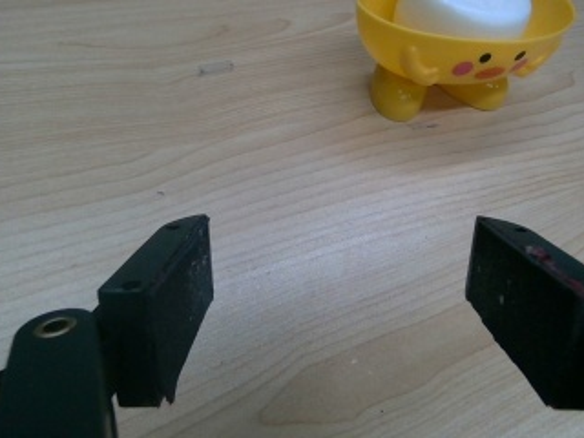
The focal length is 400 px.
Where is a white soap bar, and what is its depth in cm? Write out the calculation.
Location: (468, 19)
Endpoints: (395, 20), (528, 20)
Span in the image = 528 − 395 = 133 px
Actual span ≈ 6.4 cm
Distance from the camera = focal length × actual span ÷ span in the image = 400 × 6.4 ÷ 133 = 19.2 cm
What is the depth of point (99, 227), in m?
0.167
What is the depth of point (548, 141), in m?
0.236
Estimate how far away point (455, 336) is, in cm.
16.3
